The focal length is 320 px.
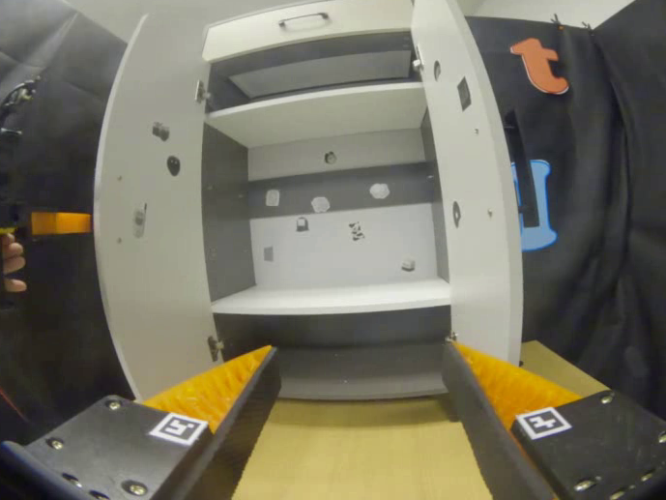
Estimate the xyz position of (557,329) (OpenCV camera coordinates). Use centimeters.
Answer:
(76.0, 33.7, 83.6)

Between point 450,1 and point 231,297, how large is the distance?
74.2cm

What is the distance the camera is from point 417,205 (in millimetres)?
789

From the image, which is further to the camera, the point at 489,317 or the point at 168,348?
the point at 168,348

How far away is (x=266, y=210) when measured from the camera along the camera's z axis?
865 mm

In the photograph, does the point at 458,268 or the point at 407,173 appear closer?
the point at 458,268

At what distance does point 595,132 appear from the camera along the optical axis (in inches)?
26.37

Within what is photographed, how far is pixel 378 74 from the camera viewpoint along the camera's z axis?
27.35 inches

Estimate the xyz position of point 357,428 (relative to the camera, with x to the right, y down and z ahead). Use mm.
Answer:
(42, 449, 577)

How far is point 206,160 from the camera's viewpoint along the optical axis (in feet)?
2.001

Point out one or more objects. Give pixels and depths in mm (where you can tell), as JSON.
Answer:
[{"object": "cabinet", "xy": [328, 194], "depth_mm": 832}, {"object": "drawer", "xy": [308, 25], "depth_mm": 507}, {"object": "wooden table", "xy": [357, 465]}]

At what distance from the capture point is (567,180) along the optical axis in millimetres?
736

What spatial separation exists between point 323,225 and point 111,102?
0.632 metres

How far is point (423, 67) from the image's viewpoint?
1.516 ft

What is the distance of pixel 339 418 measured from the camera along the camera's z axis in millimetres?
629

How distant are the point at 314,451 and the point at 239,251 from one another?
0.564 m

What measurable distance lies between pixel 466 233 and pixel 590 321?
2.964 feet
